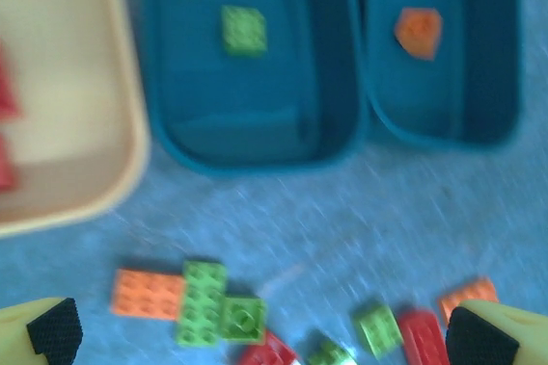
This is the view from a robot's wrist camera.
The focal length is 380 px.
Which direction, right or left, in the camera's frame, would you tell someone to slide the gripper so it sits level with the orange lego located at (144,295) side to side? Left.
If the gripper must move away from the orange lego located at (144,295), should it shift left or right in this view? Right.
